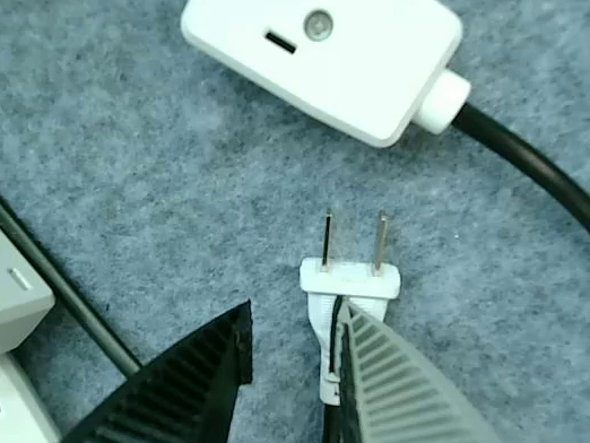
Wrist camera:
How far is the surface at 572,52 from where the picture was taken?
Roughly 13.7 cm.

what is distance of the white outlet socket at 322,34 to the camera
It's roughly 12.1 cm from the lens.

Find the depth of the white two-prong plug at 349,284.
Depth: 14.2 cm.

